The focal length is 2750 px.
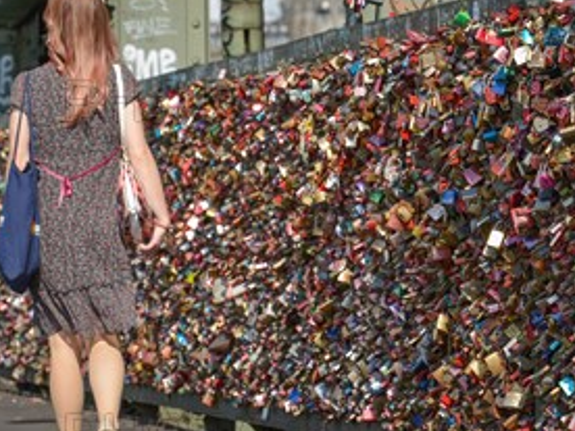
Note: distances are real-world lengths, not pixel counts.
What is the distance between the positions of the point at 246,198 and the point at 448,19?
8.14ft

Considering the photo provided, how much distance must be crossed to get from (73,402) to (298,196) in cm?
126

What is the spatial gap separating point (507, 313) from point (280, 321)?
2.52 m

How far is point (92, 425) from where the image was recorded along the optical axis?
13.4 metres

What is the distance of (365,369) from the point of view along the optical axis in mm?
9946

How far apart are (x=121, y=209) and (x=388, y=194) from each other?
3.37m

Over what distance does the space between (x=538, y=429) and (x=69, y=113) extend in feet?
7.75

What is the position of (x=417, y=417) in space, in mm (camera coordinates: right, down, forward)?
(446, 693, 9457)

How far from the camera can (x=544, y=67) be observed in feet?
26.8

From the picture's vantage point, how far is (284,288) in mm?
10884

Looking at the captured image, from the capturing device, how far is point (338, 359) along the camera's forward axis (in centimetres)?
1027

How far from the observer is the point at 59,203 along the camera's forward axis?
986cm

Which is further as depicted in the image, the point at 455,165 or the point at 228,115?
the point at 228,115

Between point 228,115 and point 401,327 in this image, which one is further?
point 228,115

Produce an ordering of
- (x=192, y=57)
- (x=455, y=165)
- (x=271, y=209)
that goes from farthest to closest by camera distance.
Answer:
(x=192, y=57)
(x=271, y=209)
(x=455, y=165)

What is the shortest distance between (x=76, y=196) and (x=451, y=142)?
5.18 feet

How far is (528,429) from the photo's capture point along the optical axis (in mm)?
8419

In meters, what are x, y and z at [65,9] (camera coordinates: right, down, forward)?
(-0.80, -0.74, 9.90)

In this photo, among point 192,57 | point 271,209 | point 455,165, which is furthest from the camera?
point 192,57

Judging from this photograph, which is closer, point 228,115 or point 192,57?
point 228,115

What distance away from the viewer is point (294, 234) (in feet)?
35.0

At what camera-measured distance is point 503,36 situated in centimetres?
851

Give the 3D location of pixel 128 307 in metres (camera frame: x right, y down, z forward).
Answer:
(-0.57, 0.33, 9.90)
